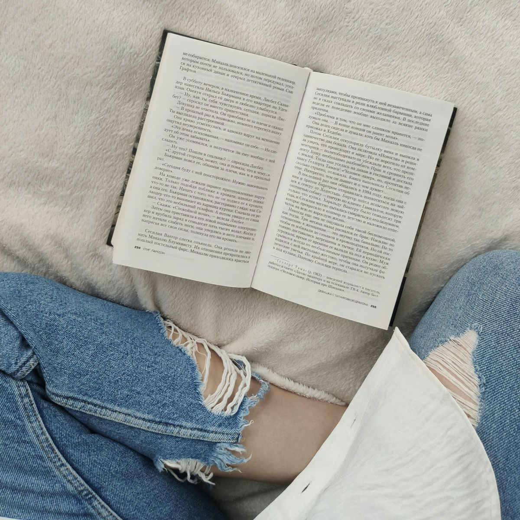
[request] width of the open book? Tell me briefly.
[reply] 0.257 m or so.
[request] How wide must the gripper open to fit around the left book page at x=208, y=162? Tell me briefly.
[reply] About 0.126 m.
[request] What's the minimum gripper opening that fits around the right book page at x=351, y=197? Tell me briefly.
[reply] 0.128 m
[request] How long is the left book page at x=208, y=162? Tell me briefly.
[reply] About 0.204 m.
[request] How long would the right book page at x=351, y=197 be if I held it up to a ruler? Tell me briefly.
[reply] 0.205 m or so.
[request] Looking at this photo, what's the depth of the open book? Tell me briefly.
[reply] Maybe 0.566 m.
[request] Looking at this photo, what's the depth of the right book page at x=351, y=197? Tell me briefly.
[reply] About 0.553 m from the camera.
